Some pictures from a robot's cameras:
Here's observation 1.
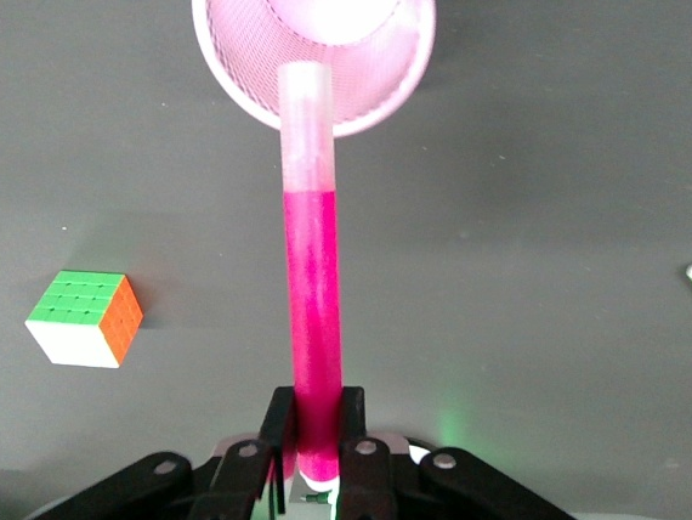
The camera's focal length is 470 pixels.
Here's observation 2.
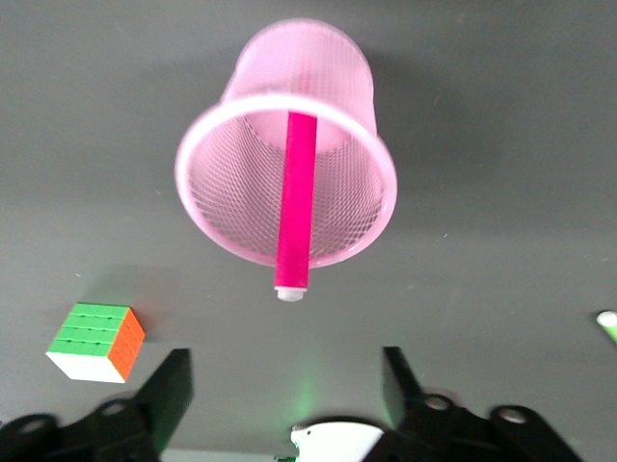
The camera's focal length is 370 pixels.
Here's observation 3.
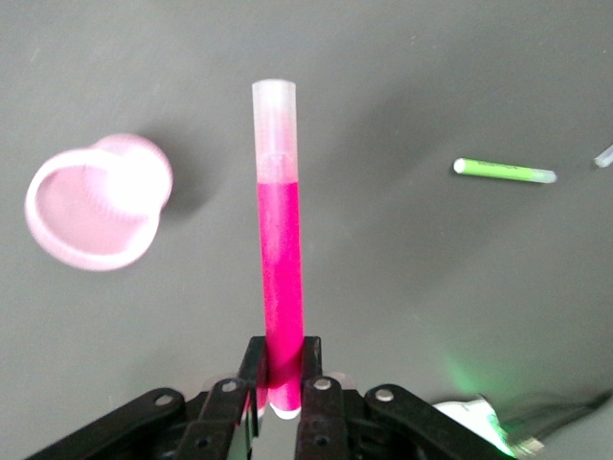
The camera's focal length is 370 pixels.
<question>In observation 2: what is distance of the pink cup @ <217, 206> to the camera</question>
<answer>The distance between the lens and the pink cup @ <217, 206> is 18.0 cm.</answer>
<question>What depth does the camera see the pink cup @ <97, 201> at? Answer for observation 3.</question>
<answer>Judging by eye, the pink cup @ <97, 201> is 36.3 cm from the camera.</answer>
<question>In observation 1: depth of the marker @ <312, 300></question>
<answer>Looking through the camera, the marker @ <312, 300> is about 13.7 cm away.</answer>
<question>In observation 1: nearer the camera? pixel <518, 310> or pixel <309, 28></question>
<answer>Checking pixel <518, 310> against pixel <309, 28>, the one with less depth is pixel <309, 28>.</answer>
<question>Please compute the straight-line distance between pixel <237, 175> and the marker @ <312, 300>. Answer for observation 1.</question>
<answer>distance from pixel <237, 175> to the marker @ <312, 300> is roughly 22.8 cm</answer>
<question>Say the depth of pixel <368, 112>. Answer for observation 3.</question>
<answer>The z-distance from the camera to pixel <368, 112> is 38.3 cm.</answer>
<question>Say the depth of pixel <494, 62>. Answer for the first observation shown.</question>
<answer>In camera coordinates, pixel <494, 62> has a depth of 27.5 cm.</answer>
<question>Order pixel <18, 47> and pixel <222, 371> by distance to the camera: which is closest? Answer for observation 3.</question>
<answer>Weighing pixel <18, 47> against pixel <222, 371> for camera distance, the nearer is pixel <18, 47>.</answer>
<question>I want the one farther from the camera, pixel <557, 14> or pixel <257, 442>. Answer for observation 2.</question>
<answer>Between pixel <257, 442> and pixel <557, 14>, the one that lies farther from the camera is pixel <257, 442>.</answer>
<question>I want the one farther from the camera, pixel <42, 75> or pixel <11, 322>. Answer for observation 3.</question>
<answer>Of the pair pixel <42, 75> and pixel <11, 322>, the one farther out is pixel <11, 322>.</answer>
